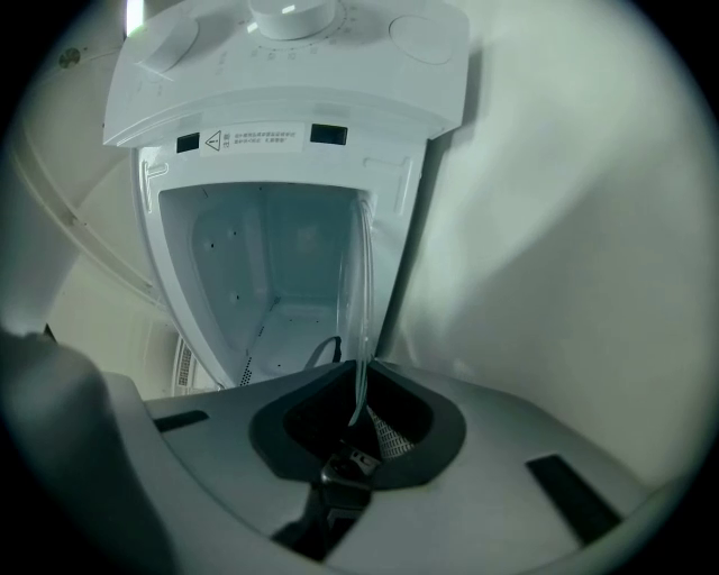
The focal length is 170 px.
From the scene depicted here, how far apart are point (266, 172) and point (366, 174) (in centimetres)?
6.5

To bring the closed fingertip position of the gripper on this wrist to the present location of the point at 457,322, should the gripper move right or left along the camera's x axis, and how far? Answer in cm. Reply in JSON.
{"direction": "right", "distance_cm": 6.8}

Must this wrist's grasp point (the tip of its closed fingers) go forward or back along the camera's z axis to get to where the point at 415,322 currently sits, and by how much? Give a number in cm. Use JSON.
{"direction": "forward", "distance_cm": 4.5}

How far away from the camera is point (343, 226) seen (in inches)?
14.19

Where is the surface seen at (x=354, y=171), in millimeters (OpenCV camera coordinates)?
(-5, -72, 97)

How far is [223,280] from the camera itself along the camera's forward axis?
0.703 ft

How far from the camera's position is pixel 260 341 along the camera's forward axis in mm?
297

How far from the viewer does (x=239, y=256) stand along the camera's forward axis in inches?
10.41

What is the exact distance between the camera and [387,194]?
0.355ft

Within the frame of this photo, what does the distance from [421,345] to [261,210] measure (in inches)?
14.19

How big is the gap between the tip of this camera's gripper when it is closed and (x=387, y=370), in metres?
0.026

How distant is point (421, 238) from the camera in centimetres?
14.3

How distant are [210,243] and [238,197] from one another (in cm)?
9.3

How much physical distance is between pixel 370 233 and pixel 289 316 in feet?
1.132

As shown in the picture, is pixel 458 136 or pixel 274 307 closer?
pixel 458 136

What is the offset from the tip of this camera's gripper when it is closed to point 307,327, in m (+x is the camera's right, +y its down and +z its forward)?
(-0.121, 0.049, 0.269)

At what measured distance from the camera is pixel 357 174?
99mm

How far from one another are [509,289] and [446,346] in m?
0.060

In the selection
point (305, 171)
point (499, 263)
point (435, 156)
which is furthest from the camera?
point (435, 156)

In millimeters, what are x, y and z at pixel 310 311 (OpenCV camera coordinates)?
(-132, 73, 419)

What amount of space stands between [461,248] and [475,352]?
0.064 m

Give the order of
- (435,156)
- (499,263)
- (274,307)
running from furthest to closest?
(274,307) → (435,156) → (499,263)

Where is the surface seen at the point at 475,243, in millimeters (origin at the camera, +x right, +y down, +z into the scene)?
(66, -23, 87)

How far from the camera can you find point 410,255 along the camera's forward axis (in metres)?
0.161

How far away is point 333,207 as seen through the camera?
0.334 meters

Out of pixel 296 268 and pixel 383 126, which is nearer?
pixel 383 126
